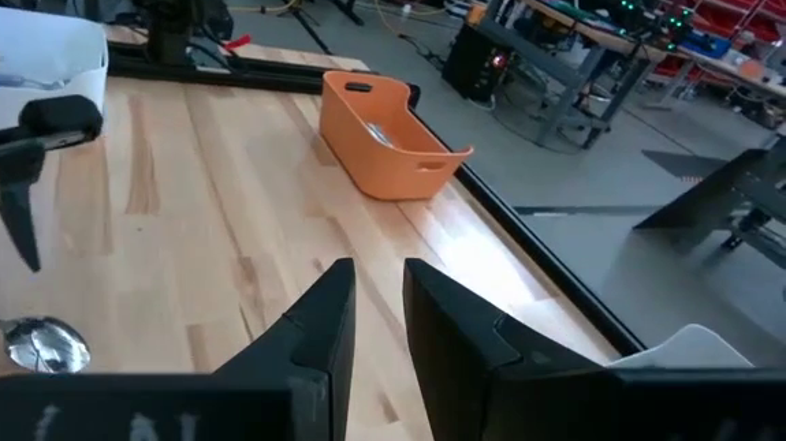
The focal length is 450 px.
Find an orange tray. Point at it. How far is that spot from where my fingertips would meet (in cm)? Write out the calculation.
Where the fingertips would meet: pixel (388, 280), depth ≈ 10.9 cm
Orange tray: pixel (401, 165), depth ≈ 50.0 cm
Forward = object depth - fingertip depth = 50.0 - 10.9 = 39.1 cm
Right of the fingertips ≈ 5.2 cm
Down from the fingertips ≈ -6.2 cm
Straight-line distance = √(forward² + right² + down²) = √(39.1² + 5.2² + (-6.2)²) = 39.9 cm
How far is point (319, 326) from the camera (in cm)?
7.0
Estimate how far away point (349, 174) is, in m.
0.566
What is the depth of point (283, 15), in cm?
389.4
